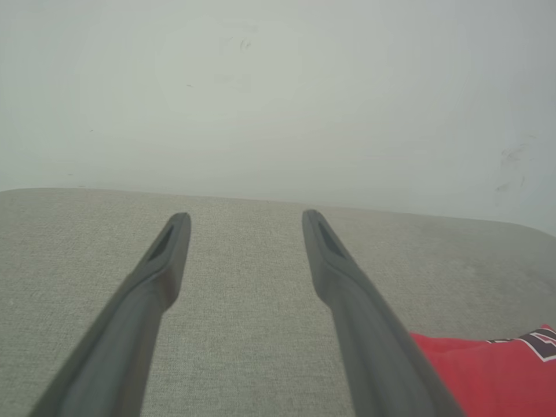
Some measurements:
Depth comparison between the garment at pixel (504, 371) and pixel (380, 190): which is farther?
pixel (380, 190)
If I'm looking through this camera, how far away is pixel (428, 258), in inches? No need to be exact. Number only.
16
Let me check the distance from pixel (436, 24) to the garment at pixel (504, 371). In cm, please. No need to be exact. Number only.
65
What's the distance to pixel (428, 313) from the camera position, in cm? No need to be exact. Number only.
31
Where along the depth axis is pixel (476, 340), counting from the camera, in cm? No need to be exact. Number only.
28
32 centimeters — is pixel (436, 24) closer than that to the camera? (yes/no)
No
